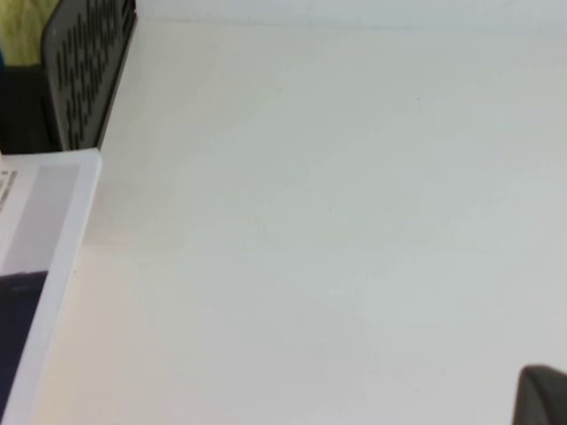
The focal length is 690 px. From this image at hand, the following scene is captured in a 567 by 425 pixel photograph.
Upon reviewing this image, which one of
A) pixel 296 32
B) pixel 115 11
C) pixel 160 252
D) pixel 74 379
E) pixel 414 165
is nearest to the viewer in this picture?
pixel 74 379

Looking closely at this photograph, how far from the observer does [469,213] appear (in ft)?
1.294

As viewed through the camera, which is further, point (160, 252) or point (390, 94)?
point (390, 94)

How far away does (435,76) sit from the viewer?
516mm

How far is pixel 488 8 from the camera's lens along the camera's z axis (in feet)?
1.877

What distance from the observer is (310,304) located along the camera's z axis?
333mm

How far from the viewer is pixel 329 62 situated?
52.4 centimetres

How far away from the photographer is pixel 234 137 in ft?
1.444

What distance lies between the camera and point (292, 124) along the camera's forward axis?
45.6 centimetres

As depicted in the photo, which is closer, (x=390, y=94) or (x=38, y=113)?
(x=38, y=113)

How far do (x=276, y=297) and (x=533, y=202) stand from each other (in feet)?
0.564

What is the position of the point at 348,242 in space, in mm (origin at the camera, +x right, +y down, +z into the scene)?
(35, 16, 370)

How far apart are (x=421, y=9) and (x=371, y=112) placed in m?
0.148

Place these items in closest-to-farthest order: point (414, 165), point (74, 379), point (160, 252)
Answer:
point (74, 379) → point (160, 252) → point (414, 165)

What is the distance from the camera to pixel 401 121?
46.6 centimetres

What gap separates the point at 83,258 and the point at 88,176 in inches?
1.85

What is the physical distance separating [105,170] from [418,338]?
20.5cm

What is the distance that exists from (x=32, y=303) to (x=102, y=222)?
0.362 feet

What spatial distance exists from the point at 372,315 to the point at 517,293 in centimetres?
7.7

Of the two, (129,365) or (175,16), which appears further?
(175,16)

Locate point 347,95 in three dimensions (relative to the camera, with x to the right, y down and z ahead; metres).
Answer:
(0.045, -0.083, 0.488)

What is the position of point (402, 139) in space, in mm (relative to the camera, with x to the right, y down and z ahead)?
(77, -47, 449)

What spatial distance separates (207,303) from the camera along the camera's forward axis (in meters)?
0.330
